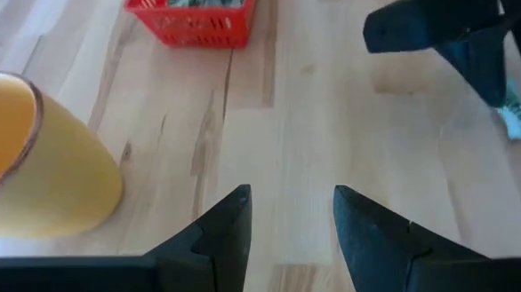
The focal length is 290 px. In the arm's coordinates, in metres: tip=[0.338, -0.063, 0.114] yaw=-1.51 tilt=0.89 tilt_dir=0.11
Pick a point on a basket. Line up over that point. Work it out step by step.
Basket: at (195, 16)
Spot straight below the gripper: (291, 253)
Gap right in the image ≈ -0.076 m
Gap up in the image ≈ 0.184 m
Image right, in the arm's axes = (cos(yaw), sin(yaw)) = (cos(-1.51), sin(-1.51)) = (0.061, -0.998)
Image up, in the arm's axes = (-sin(yaw), cos(yaw)) = (0.998, 0.061)
Move = gap right × image right + gap up × image up = -0.076 × (0.061, -0.998) + 0.184 × (0.998, 0.061) = (0.179, 0.087) m
New position = tip + move = (0.338, -0.063) + (0.179, 0.087) = (0.517, 0.024) m
Distance to move = √(0.179² + 0.087²) = 0.199 m
Lined up before the move (within 0.02 m)? 0.199 ≥ 0.02, so no
